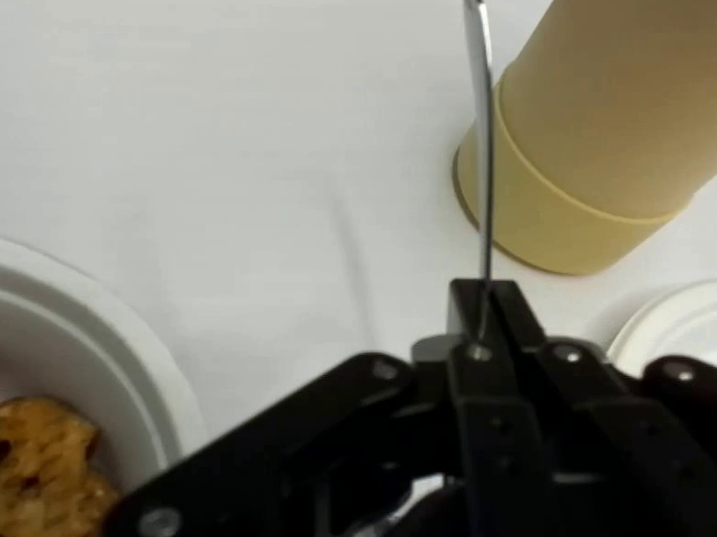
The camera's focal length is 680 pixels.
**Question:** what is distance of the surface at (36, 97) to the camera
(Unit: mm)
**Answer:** 275

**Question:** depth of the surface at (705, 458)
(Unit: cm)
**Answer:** 9.3

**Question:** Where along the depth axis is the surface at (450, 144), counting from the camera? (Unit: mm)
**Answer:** 331

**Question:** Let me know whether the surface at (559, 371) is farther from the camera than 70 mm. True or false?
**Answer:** True

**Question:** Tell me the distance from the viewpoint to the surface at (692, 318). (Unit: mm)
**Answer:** 291

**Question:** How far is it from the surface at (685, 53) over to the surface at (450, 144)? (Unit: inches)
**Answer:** 5.3

